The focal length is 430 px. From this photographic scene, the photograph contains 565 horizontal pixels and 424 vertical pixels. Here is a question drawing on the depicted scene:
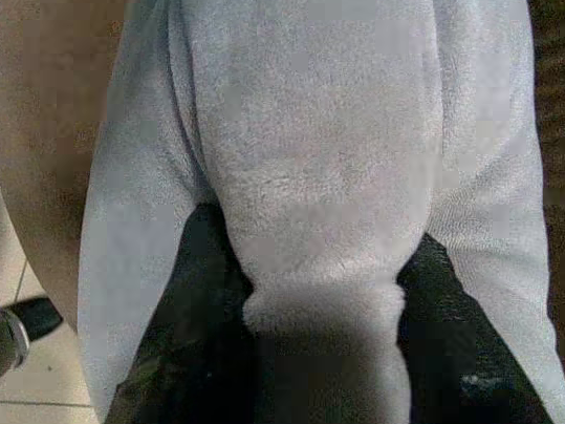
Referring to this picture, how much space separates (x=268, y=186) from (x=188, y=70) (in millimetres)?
27

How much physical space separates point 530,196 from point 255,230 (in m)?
0.09

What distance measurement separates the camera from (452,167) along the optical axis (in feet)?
0.29

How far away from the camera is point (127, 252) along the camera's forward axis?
4.69 inches

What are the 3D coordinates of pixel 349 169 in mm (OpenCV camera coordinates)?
(10, -6, 63)

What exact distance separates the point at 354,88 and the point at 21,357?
544 millimetres

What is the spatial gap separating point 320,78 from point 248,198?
0.068ft

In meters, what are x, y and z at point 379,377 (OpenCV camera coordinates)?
(0.014, 0.024, 0.063)

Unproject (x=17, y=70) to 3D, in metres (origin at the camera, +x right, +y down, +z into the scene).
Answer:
(-0.228, -0.121, 0.356)

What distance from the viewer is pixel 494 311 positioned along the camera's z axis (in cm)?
10.5

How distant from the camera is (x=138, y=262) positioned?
11.7 cm

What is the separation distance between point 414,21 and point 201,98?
0.04m

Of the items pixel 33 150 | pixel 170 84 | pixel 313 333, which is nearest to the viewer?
pixel 313 333

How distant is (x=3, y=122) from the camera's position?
34.9cm

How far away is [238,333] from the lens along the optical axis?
6.1 cm

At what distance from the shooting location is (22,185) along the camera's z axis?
357mm

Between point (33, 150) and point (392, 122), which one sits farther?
point (33, 150)

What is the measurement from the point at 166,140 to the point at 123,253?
41 mm

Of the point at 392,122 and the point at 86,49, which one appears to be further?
the point at 86,49

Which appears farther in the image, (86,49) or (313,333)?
(86,49)

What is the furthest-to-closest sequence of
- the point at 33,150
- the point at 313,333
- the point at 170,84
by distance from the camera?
the point at 33,150
the point at 170,84
the point at 313,333

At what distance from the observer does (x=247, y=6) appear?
6.5cm

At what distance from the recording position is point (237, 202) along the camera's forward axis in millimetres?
65
